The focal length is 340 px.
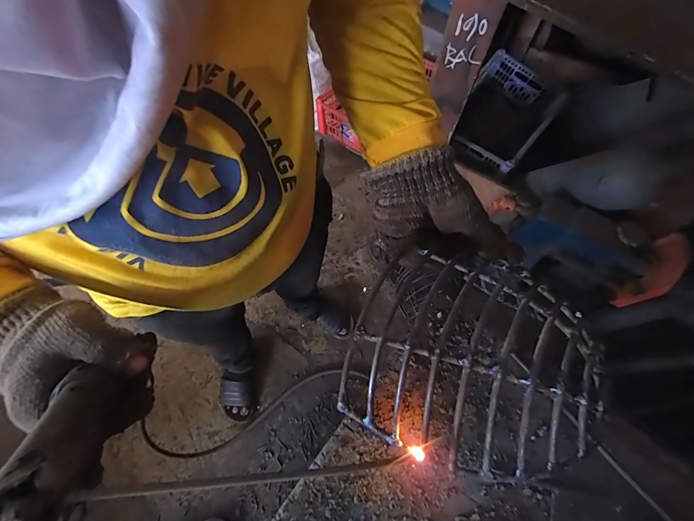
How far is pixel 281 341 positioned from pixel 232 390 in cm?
21.2

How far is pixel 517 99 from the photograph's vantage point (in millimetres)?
1330

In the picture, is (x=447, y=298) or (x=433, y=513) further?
(x=447, y=298)

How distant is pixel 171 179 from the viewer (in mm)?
216

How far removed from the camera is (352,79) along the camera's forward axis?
30.0 centimetres

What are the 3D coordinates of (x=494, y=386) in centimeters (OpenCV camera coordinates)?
(10.0, 8.5, 23.4)

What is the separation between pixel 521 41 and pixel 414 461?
1713 millimetres

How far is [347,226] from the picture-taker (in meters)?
1.347

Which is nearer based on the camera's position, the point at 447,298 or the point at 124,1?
the point at 124,1

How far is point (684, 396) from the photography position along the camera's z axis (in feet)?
2.785

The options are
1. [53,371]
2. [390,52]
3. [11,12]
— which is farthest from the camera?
[390,52]

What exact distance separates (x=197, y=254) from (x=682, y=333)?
3.962 feet

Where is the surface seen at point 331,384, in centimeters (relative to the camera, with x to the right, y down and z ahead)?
(-4.9, 40.0, 111.4)

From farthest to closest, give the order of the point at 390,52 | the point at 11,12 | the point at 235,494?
the point at 235,494 > the point at 390,52 > the point at 11,12

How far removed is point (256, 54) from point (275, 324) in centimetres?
106.1

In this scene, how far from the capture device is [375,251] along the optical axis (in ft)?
4.205

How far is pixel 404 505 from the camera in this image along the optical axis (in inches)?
10.12

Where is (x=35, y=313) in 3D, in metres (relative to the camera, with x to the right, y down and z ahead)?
(-0.230, 0.040, 0.255)

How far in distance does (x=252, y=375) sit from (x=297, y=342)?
0.174 meters

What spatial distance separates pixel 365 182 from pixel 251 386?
34.35 inches

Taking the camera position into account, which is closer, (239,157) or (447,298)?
(239,157)

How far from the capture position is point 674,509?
0.819 feet

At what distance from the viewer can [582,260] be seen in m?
0.950
